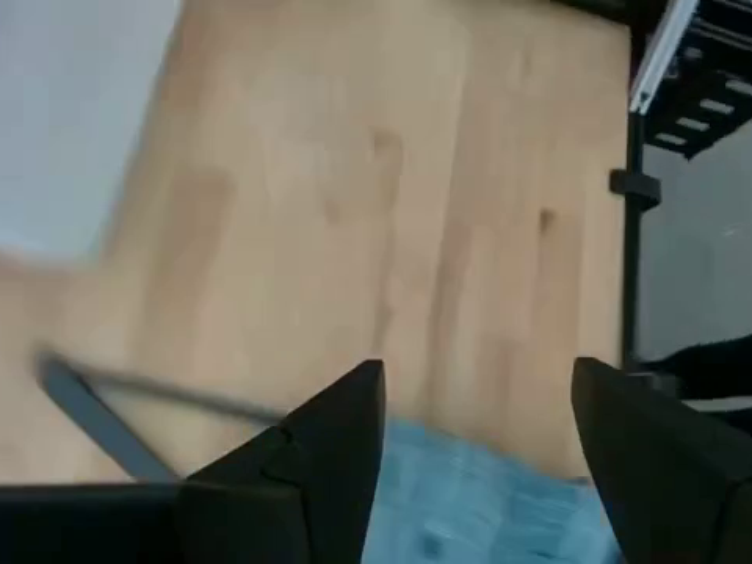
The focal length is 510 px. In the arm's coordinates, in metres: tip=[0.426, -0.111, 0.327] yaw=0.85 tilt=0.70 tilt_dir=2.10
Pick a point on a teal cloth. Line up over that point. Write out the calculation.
Teal cloth: at (472, 509)
Going straight down, the gripper lands at: (340, 430)
Error right in the picture ≈ 0.093 m
Error up in the picture ≈ -0.057 m
Picture right, in the arm's axes = (cos(yaw), sin(yaw)) = (cos(0.85), sin(0.85)) = (0.660, 0.751)
Picture up, in the arm's axes = (-sin(yaw), cos(yaw)) = (-0.751, 0.660)
Move = error right * picture right + error up * picture up = 0.093 * (0.660, 0.751) + (-0.057) * (-0.751, 0.660) = (0.104, 0.032) m
New position = tip + move = (0.426, -0.111) + (0.104, 0.032) = (0.530, -0.079) m
Length of the move = sqrt(0.104^2 + 0.032^2) = 0.109 m
Already lined up (within 0.02 m)? 0.109 >= 0.02, so no
